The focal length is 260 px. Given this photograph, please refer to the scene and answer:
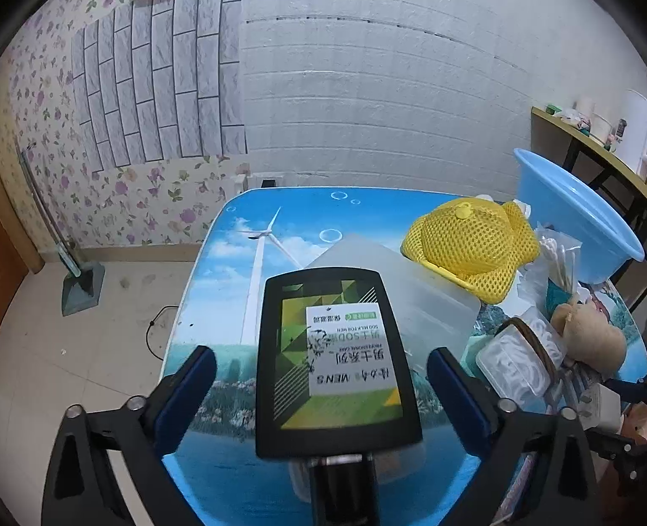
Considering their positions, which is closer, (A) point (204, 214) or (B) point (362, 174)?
(B) point (362, 174)

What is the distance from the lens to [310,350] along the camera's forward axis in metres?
0.10

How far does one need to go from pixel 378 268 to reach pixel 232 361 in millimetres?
112

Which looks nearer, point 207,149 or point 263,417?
point 263,417

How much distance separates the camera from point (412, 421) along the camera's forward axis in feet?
0.24

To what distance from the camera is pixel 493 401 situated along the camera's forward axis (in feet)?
0.20

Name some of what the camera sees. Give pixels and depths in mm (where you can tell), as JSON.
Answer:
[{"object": "black-framed green box", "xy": [338, 366], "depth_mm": 92}, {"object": "clear plastic case", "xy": [403, 288]}]

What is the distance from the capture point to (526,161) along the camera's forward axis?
21.9 centimetres

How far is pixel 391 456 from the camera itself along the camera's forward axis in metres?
0.11

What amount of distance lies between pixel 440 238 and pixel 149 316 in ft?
3.19

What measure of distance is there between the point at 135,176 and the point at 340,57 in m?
0.76

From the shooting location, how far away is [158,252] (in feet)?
3.04

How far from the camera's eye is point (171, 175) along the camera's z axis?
0.71m

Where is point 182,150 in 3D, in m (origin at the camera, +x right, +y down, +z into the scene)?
(-0.431, -0.353, 0.659)

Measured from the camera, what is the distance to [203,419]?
0.12m

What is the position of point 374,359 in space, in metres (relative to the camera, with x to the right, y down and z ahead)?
(0.020, 0.037, 0.093)

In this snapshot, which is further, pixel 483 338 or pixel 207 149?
pixel 207 149

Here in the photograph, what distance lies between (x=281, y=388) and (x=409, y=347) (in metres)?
0.08
